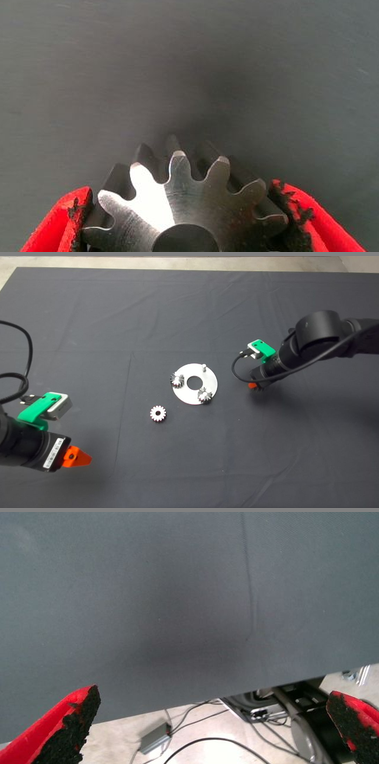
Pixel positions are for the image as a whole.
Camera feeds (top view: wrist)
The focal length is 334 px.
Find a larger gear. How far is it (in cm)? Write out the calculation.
Pixel: (187, 243)
Edge pixels: (82, 230), (282, 230)
Span in pixels = 282 - 82 = 200 px
Physical span ~ 4.6 cm
Distance from the camera = focal length * physical span / span in pixels = 334 * 4.6 / 200 = 7.7 cm
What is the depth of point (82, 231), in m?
0.076
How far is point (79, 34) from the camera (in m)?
0.149
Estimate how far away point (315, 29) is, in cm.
15.3
